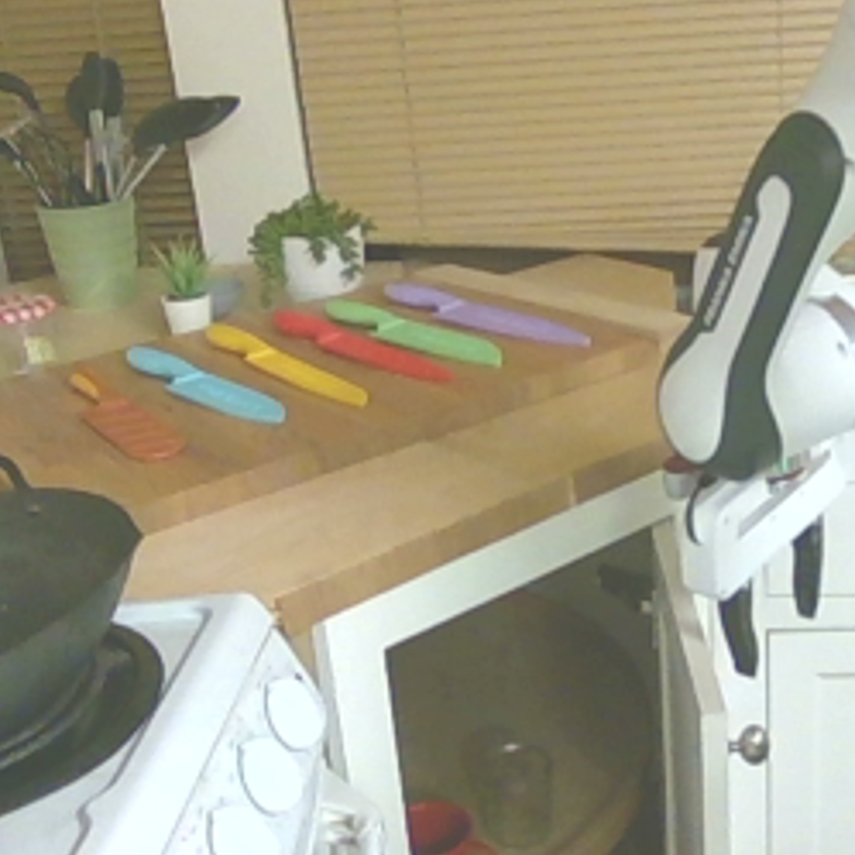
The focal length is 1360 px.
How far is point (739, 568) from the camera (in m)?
1.01
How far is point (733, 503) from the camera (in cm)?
99.0
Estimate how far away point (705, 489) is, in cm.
98.7
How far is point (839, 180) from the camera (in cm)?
73.9
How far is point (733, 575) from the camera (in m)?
1.01
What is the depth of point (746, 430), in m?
0.84
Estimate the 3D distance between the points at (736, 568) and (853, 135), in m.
0.38
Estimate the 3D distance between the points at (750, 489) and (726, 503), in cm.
3.0
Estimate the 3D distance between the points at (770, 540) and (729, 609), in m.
0.06
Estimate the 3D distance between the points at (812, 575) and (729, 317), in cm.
36.6
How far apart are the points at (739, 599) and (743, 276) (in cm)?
32.2
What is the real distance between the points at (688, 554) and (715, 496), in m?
0.05
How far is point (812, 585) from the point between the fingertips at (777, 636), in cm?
5.1
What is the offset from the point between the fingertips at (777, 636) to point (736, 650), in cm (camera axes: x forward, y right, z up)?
-3.6, -3.9, -0.6
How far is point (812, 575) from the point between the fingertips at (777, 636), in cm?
5.8
